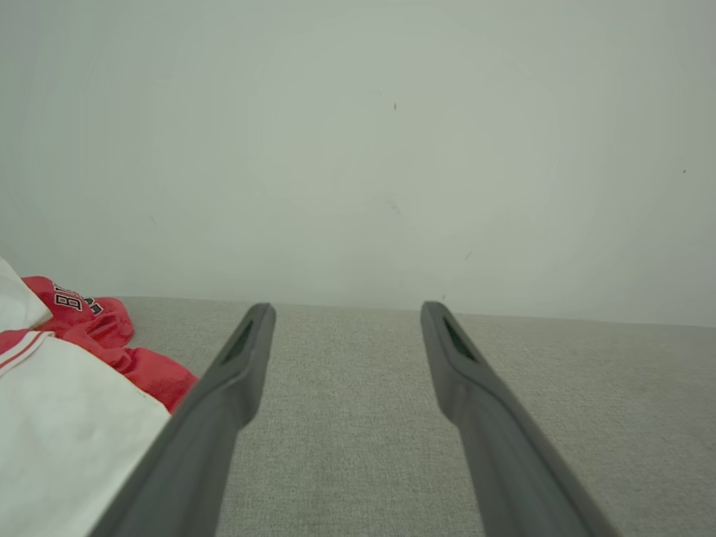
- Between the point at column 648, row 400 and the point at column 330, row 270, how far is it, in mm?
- 486 mm
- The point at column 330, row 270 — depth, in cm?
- 69.2 cm
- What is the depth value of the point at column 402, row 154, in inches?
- 24.4 in
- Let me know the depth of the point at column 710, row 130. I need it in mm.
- 657 mm
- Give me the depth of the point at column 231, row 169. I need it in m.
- 0.599 m
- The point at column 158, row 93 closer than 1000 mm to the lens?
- Yes
